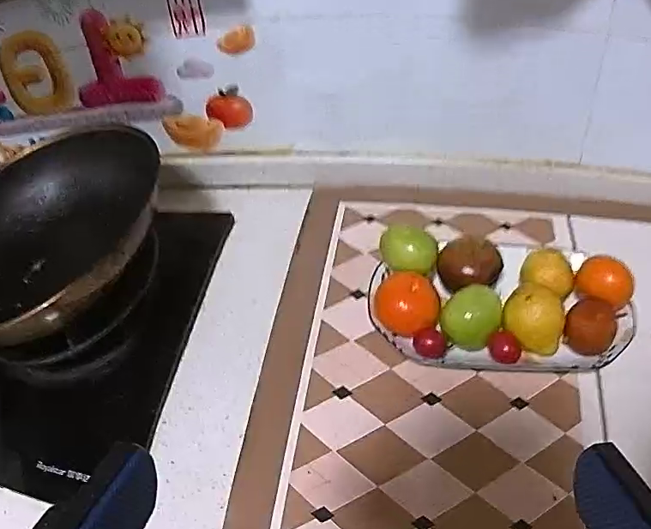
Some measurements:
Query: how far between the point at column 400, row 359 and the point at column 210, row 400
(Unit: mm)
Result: around 189 millimeters
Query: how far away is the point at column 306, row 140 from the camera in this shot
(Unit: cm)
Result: around 66.2 centimeters
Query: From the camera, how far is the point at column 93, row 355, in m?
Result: around 0.529 meters
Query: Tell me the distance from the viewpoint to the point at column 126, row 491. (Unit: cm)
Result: around 9.4 centimeters
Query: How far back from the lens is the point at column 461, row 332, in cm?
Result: around 46.2 centimeters
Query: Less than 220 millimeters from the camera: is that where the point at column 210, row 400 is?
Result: no
